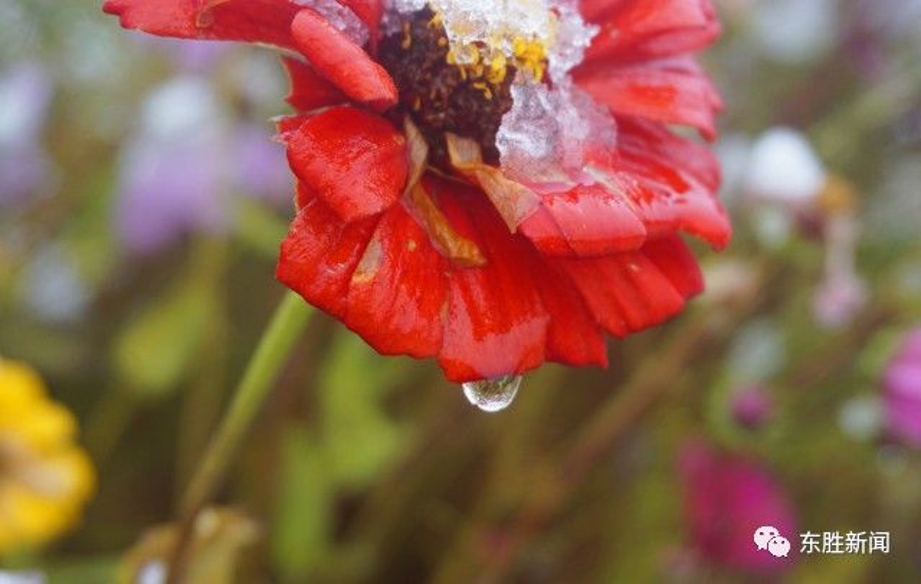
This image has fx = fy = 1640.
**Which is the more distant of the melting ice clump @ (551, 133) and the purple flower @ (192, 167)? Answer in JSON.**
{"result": "purple flower"}

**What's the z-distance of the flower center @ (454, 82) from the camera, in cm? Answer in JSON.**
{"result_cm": 19.2}

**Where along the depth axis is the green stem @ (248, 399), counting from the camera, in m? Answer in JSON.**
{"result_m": 0.191}

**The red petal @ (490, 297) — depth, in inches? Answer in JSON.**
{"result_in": 6.9}

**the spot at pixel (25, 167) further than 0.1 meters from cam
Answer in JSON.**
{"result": true}

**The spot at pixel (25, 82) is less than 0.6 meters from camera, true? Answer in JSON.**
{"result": true}

